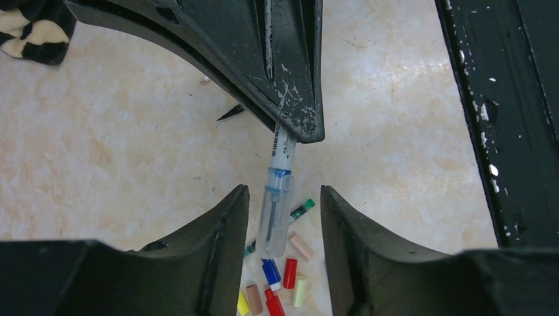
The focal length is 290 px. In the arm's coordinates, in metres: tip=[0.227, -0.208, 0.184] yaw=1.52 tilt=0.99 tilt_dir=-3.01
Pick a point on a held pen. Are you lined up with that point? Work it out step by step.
Held pen: pixel (284, 148)
Where the gripper would land, going straight down: (284, 194)
Gap right in the picture ≈ 0.004 m
Gap up in the picture ≈ 0.022 m
Picture right, in the arm's axes = (cos(yaw), sin(yaw)) = (cos(1.52), sin(1.52)) = (0.051, 0.999)
Picture up, in the arm's axes = (-sin(yaw), cos(yaw)) = (-0.999, 0.051)
Move = gap right * picture right + gap up * picture up = 0.004 * (0.051, 0.999) + 0.022 * (-0.999, 0.051) = (-0.022, 0.005) m
Target = tip + move = (0.227, -0.208) + (-0.022, 0.005) = (0.205, -0.203) m
Length of the move = sqrt((-0.022)^2 + 0.005^2) = 0.023 m
Lined up (within 0.02 m)? 0.023 >= 0.02, so no
